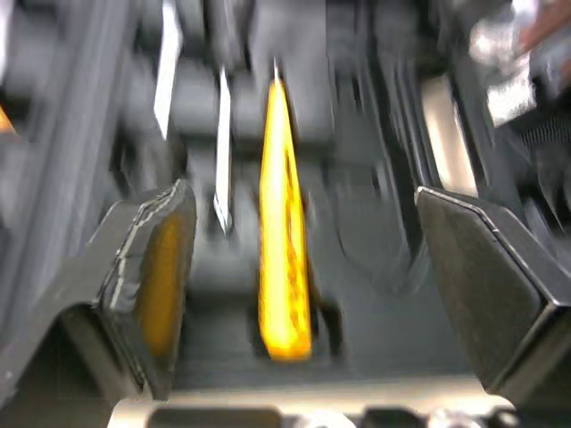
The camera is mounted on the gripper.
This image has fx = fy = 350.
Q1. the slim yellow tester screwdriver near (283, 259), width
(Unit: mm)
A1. 18 millimeters

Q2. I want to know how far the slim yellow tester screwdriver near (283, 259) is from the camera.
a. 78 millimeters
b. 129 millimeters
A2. b. 129 millimeters

